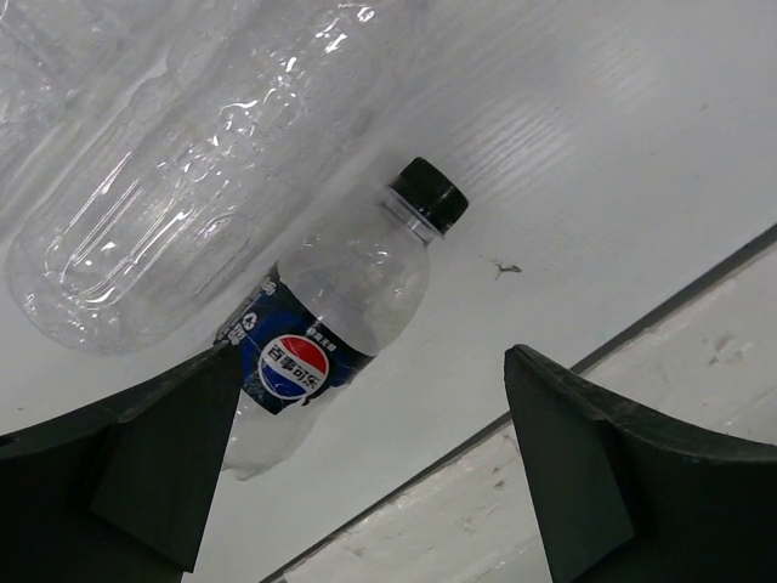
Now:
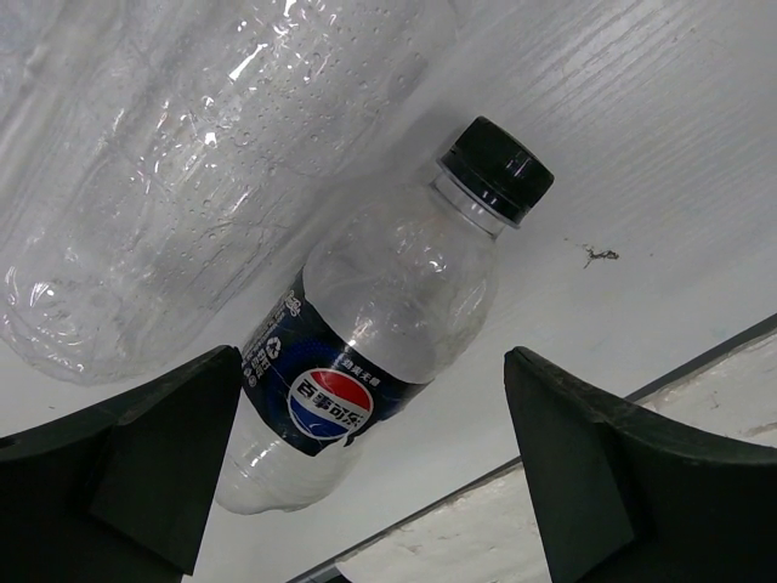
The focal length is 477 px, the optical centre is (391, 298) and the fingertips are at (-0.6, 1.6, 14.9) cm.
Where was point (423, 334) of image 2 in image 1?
[372, 309]
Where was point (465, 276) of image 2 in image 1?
[405, 267]
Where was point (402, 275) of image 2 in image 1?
[357, 261]
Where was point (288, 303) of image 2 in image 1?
[264, 286]
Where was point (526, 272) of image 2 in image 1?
[451, 281]
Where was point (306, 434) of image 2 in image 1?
[271, 392]
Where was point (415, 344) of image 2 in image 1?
[365, 317]
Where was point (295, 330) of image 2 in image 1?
[270, 306]
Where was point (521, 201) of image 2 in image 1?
[446, 217]
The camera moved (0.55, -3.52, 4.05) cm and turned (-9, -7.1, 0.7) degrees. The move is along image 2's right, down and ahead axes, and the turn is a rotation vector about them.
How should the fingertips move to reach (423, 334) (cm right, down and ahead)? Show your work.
In image 1: (372, 309)
Lens distortion: small
Without the rotation = (372, 309) rotated by (9, 7.1, -0.7) degrees = (431, 233)
Disparity in y = 233 - 334 = -101 px
Pixels from centre = 233 - 298 = -65 px
Depth = (focal length * move down - pixels from centre * move ahead) / disparity = (477 * (-3.52) - (-65) * 4.05) / (-101) = (-1679.04 - (-263.25)) / (-101) = -1415.79 / (-101) = 14.0 cm
Right of the camera = (x - centre x) * depth / focal length = (423 - 391) * 14.0 / 477 = 0.9 cm
Down from the camera = (y - centre y) * depth / focal length = (334 - 298) * 14.0 / 477 = 1.1 cm
From the fingertips = (right, down, depth) - fingertips = (0.9, 1.1, 14.0) - (-0.6, 1.6, 14.9) = (1.5, -0.5, -0.9) cm
Between the fingers? yes
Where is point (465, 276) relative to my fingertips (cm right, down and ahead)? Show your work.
In image 1: (405, 267)
Lens distortion: small
Without the rotation = (405, 267) rotated by (9, 7.1, -0.7) degrees = (465, 189)
Disparity in y = 189 - 276 = -87 px
Pixels from centre = 189 - 298 = -109 px
Depth = (focal length * move down - pixels from centre * move ahead) / disparity = (477 * (-3.52) - (-109) * 4.05) / (-87) = (-1679.04 - (-441.45)) / (-87) = -1237.59 / (-87) = 14.2 cm
Right of the camera = (x - centre x) * depth / focal length = (465 - 391) * 14.2 / 477 = 2.2 cm
Down from the camera = (y - centre y) * depth / focal length = (276 - 298) * 14.2 / 477 = -0.7 cm
From the fingertips = (right, down, depth) - fingertips = (2.2, -0.7, 14.2) - (-0.6, 1.6, 14.9) = (2.8, -2.3, -0.7) cm
Between the fingers? no
